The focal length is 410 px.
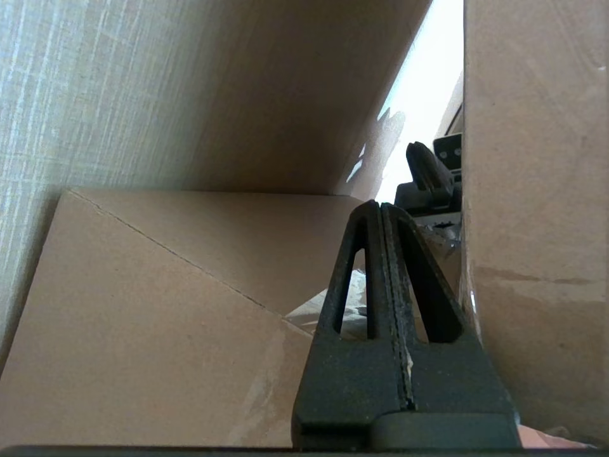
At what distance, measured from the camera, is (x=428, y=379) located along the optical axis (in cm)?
7.0

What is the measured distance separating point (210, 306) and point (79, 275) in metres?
0.061

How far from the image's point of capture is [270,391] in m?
0.124

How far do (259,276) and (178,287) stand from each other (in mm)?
27

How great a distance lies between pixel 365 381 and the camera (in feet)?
0.232

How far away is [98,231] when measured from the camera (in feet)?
0.517

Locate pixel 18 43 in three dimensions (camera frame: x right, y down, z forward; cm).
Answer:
(-8.5, -5.6, 13.2)

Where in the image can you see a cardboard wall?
(591, 190)

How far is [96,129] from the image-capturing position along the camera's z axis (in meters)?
0.167

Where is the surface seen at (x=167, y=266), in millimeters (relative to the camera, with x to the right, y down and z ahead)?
(-46, 13, 143)

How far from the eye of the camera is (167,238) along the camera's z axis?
0.501ft

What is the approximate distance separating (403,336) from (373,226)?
0.131 feet

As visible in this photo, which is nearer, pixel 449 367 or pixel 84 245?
pixel 449 367

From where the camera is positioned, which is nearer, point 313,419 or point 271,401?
point 313,419

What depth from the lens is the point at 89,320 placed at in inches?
6.27

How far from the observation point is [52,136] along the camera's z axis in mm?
154

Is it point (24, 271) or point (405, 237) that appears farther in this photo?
point (24, 271)

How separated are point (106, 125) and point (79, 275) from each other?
0.194ft
